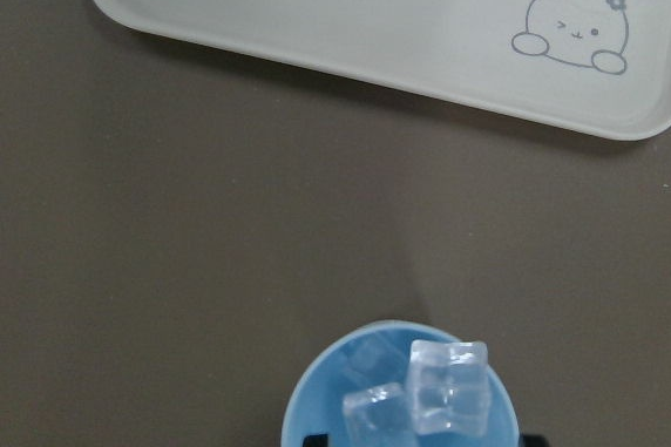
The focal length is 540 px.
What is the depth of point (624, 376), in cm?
25.9
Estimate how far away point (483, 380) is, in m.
0.192
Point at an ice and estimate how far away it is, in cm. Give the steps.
Position in the image: (447, 377)
Endpoints: (406, 387), (489, 390)
Size in pixels = √((489 − 406)² + (390 − 387)²) = 83 px
Actual size ≈ 2.9 cm
Depth = focal length × actual size ÷ size in pixels = 540 × 2.9 ÷ 83 = 18.9 cm
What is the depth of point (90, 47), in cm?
27.5
